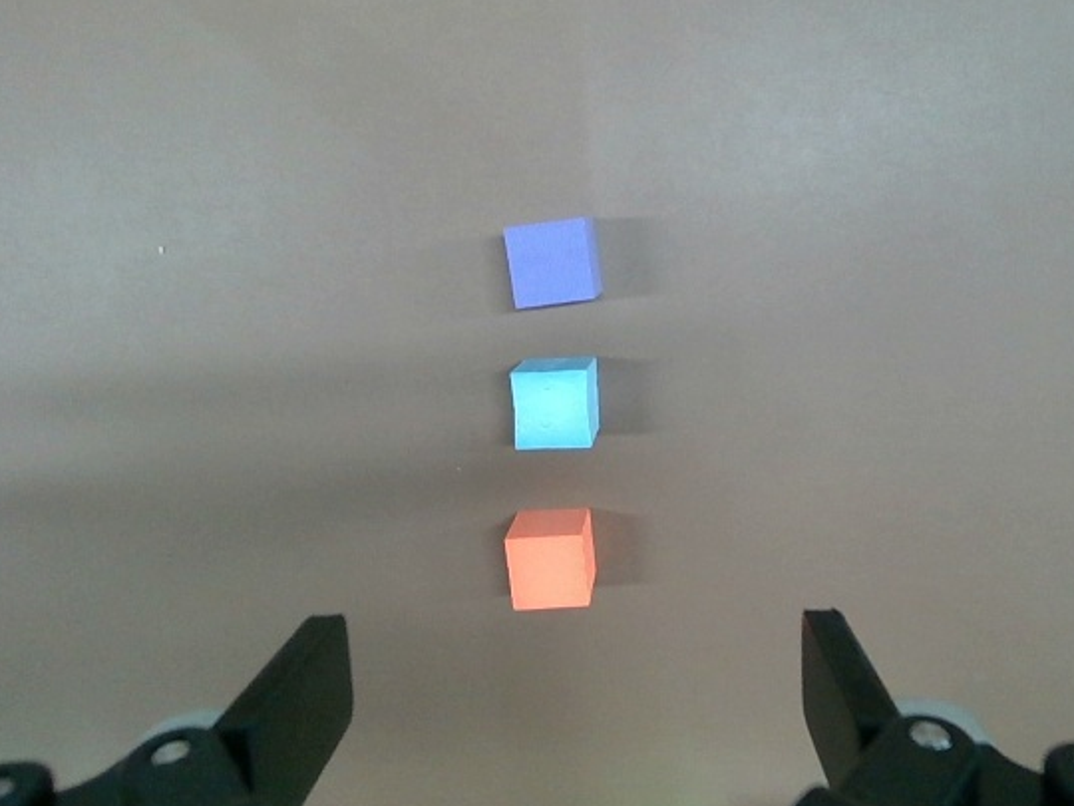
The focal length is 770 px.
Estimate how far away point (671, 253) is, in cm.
61.8
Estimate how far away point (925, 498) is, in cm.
63.6
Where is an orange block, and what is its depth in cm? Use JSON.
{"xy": [549, 546], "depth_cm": 60.3}
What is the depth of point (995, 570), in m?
0.641
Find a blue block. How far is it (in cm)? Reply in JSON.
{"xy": [553, 391], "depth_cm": 57.8}
